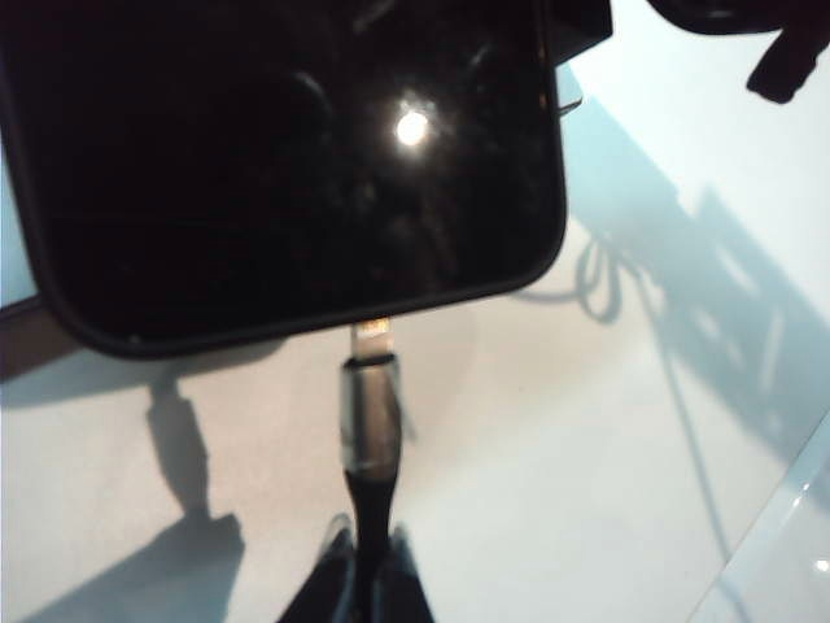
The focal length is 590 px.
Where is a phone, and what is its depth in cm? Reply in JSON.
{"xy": [279, 156], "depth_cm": 8.0}
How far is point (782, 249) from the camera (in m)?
0.330
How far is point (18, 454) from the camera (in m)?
0.132
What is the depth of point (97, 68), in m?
0.072
